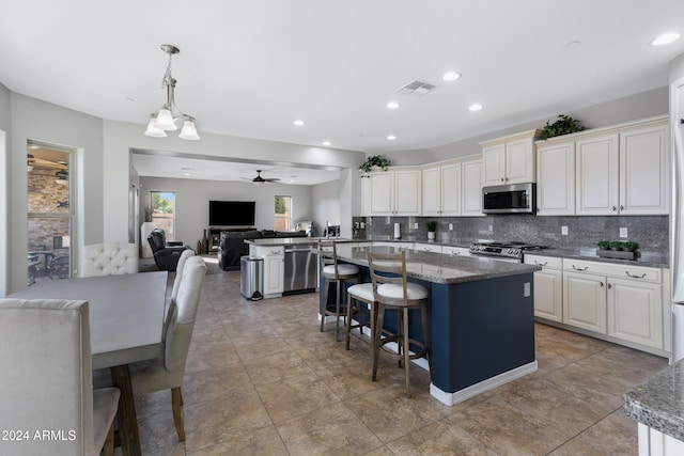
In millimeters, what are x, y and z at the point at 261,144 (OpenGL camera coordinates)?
(-1335, 1379, -5414)

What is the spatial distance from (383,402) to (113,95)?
13.1ft

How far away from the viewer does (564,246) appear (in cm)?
415

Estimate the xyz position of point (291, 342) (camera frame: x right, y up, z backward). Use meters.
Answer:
(-0.52, -1.17, -3.35)

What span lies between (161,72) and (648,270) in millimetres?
4776

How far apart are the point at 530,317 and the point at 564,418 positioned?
30.1 inches

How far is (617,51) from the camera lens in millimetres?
2623

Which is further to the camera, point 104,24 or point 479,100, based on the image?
point 479,100

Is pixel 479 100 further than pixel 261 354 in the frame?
Yes

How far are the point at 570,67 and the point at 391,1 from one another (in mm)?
1929

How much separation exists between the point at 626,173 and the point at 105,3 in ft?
15.3

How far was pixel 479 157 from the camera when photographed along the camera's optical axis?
16.3ft

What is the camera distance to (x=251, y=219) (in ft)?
37.3

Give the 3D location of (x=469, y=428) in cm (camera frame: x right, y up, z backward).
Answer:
(77, -121, -197)

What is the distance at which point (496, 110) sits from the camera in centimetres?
405

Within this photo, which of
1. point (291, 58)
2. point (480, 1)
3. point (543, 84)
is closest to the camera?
point (480, 1)

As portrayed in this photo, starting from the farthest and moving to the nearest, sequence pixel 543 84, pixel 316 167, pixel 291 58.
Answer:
pixel 316 167 > pixel 543 84 > pixel 291 58

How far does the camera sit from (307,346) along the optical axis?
324 cm

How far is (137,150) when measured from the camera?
4625 millimetres

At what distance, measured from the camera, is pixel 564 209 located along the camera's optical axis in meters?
3.90

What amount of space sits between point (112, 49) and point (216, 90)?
95cm

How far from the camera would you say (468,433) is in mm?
1935

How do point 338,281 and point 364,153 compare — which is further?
point 364,153
